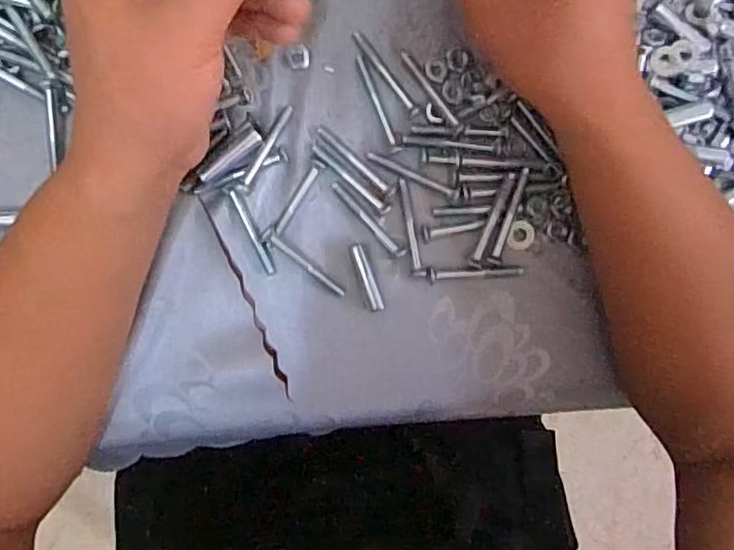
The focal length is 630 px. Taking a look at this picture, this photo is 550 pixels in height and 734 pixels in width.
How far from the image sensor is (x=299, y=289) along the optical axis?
0.36m

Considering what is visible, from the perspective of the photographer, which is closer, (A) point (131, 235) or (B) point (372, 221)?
(A) point (131, 235)

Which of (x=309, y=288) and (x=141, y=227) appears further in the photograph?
(x=309, y=288)

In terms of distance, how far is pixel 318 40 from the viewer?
0.35m

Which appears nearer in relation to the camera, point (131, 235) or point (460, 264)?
point (131, 235)

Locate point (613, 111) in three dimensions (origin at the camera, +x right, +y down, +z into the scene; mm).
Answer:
(113, -75, 288)

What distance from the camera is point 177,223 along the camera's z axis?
0.35m

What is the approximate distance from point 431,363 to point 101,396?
18.2cm

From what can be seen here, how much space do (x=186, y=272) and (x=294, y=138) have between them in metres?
0.10

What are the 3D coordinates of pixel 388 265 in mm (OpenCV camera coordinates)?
(13, -6, 359)

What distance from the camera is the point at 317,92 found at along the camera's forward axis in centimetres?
35.0

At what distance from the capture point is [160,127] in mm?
258

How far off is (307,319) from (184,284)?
0.07 meters

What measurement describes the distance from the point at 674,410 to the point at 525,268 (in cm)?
11.1

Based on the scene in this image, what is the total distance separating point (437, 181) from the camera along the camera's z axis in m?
0.36

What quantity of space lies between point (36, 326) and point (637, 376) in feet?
1.01

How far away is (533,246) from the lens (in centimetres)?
36.4

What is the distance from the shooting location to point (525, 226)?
36.2 cm

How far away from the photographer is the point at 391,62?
1.149ft

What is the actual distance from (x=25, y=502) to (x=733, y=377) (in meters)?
0.35

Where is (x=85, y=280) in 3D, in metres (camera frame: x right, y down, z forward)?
(-0.125, 0.002, 0.279)
